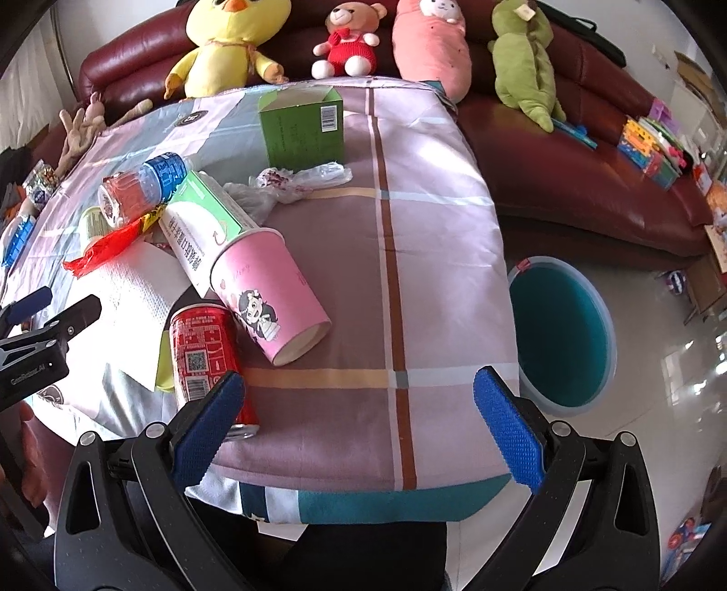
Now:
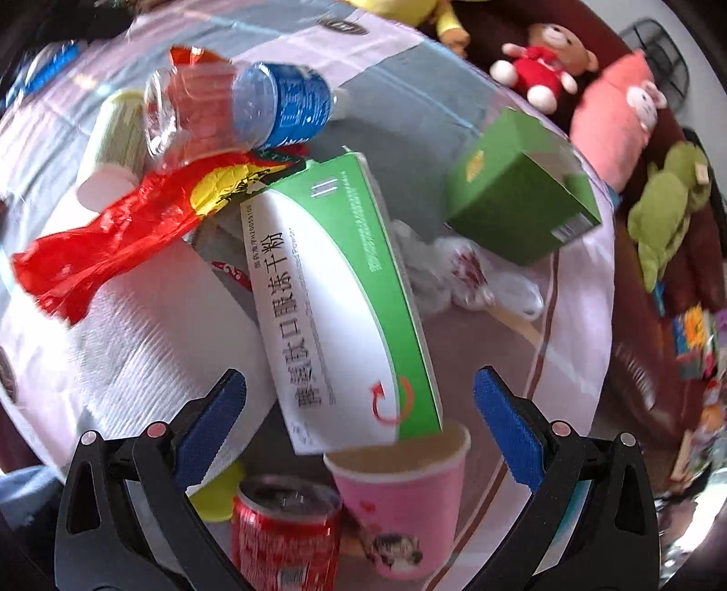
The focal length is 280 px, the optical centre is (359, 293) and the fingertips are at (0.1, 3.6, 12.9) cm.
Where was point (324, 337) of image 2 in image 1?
[195, 235]
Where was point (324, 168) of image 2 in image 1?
[182, 184]
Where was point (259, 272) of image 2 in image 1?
[171, 236]
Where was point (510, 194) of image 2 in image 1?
[278, 132]
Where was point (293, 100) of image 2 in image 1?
[164, 171]
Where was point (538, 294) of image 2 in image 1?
[339, 166]
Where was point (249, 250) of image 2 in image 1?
[165, 232]
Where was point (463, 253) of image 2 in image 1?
[263, 174]
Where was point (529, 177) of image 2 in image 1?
[280, 117]
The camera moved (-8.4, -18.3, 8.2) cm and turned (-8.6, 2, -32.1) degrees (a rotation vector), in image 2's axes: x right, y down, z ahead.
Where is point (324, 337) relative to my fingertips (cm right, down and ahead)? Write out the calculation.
In image 1: (195, 235)
Lens distortion: too large to triangulate
Depth ~ 12.4 cm
Right of the camera = (x - centre x) * depth / focal length = (324 - 359) * 12.4 / 280 = -1.6 cm
Down from the camera = (y - centre y) * depth / focal length = (337 - 293) * 12.4 / 280 = 1.9 cm
Offset = (right, down, depth) - fingertips = (-1.6, 1.9, 12.4) - (0.1, 3.6, 12.9) = (-1.7, -1.7, -0.5) cm
Would the fingertips close on that exact spot? maybe
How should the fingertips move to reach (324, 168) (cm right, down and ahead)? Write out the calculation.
In image 1: (182, 184)
Lens distortion: too large to triangulate
Depth ~ 13.8 cm
Right of the camera ~ -1.8 cm
Down from the camera ~ -6.6 cm
Offset = (right, down, depth) - fingertips = (-1.8, -6.6, 13.8) - (0.1, 3.6, 12.9) = (-1.9, -10.2, 0.9) cm
Would the fingertips close on that exact spot? no
